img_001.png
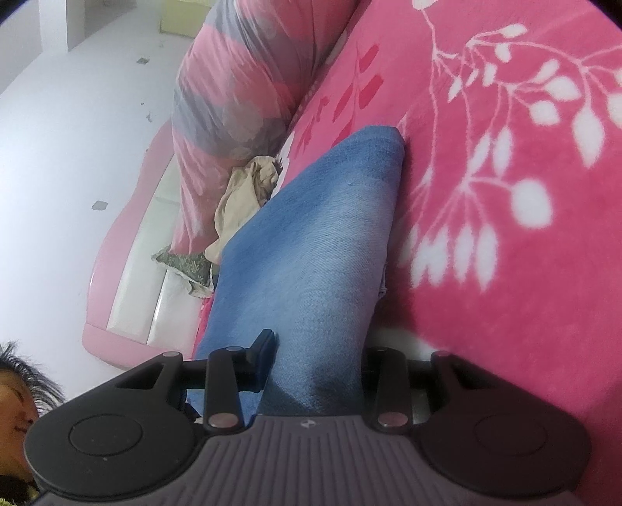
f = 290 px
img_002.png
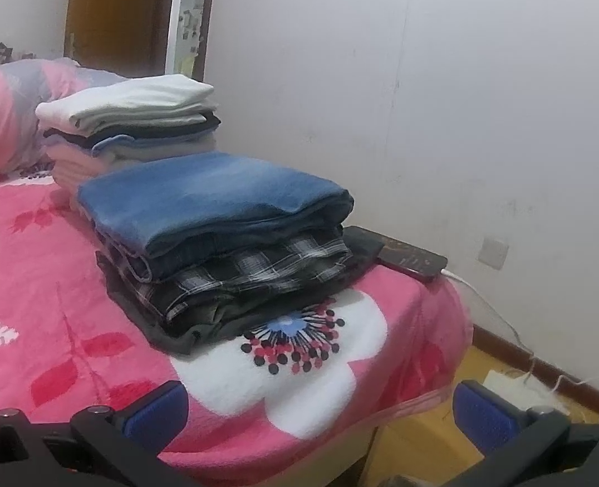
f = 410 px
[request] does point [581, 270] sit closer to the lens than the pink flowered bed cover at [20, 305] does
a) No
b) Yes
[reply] a) No
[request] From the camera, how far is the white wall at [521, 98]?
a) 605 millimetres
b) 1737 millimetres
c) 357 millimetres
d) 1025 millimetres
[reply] d) 1025 millimetres
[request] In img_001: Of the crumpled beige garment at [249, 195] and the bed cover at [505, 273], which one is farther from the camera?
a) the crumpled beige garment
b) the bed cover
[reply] a) the crumpled beige garment
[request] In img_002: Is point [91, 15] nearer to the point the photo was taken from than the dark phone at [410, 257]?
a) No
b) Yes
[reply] a) No
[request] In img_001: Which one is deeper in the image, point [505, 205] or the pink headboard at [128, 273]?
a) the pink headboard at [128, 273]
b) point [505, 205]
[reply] a) the pink headboard at [128, 273]
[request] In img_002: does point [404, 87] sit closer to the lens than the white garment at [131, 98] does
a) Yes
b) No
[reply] b) No
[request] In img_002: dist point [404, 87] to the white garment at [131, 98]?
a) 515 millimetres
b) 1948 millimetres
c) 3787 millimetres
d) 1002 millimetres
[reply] d) 1002 millimetres
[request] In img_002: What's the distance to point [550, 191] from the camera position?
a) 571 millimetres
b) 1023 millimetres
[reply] b) 1023 millimetres
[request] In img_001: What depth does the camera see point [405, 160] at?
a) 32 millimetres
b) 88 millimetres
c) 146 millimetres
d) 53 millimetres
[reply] c) 146 millimetres
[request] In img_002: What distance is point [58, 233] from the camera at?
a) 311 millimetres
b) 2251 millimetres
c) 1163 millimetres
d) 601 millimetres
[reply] d) 601 millimetres
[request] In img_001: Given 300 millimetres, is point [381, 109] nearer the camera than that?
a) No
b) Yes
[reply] b) Yes
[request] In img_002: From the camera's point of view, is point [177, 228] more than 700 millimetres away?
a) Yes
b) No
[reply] b) No
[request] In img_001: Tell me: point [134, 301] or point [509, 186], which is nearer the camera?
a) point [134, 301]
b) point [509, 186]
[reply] b) point [509, 186]
